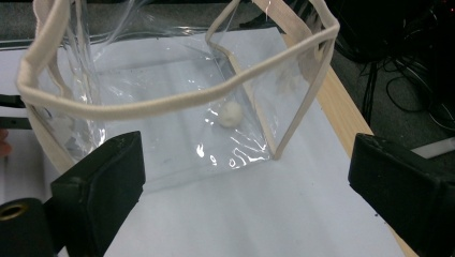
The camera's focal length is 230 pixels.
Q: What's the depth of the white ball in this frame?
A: 37.1 centimeters
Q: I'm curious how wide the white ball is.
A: 4.0 centimeters
